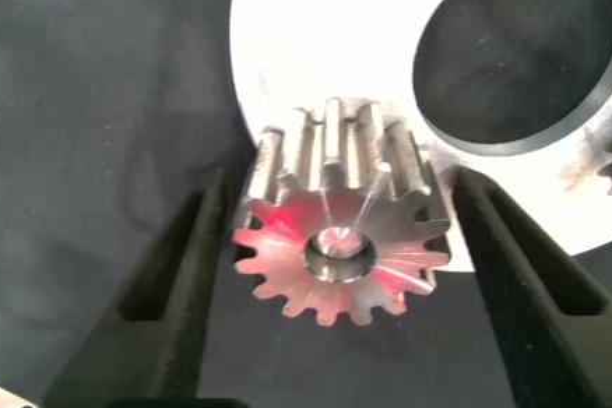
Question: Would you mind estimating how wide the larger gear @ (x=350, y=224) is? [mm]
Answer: 42 mm

